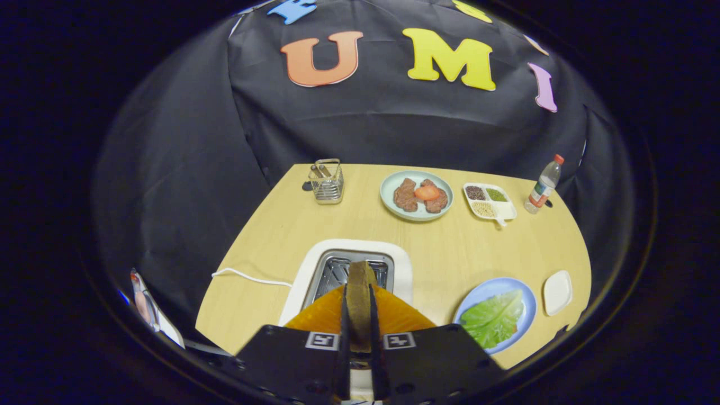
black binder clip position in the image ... not in view
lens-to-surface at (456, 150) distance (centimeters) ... 65
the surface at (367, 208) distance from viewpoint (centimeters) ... 47
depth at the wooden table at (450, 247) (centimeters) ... 36
